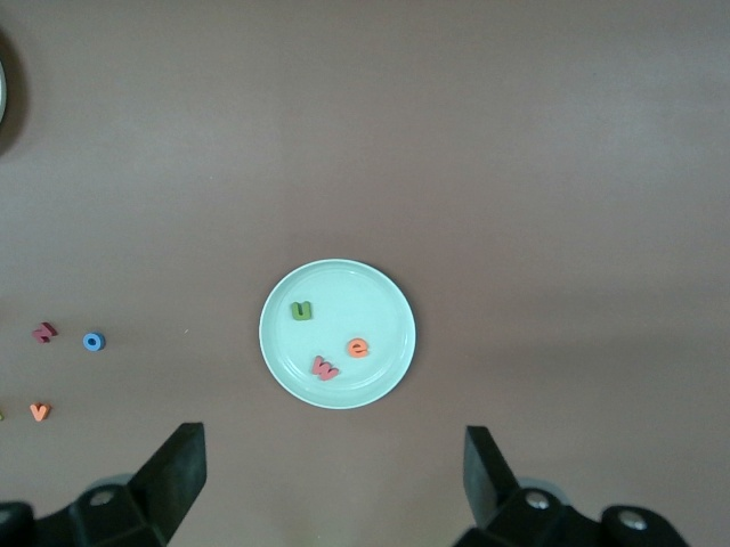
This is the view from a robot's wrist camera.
Is point (x=495, y=26) further back in the scene than point (x=191, y=361)? Yes or no?
=> No
From the camera's point of view, which is nearer: point (x=225, y=465) or point (x=576, y=96)?
=> point (x=576, y=96)
Could you check if point (x=26, y=255) is closer to the camera than 10 inches? Yes or no?
=> No
Kindly provide the distance between point (x=576, y=96) and point (x=225, y=465). (Unit: inches) Digits only.
=> 26.4
How far back from the lens is point (x=525, y=256), in inches? Digits only.
=> 21.7
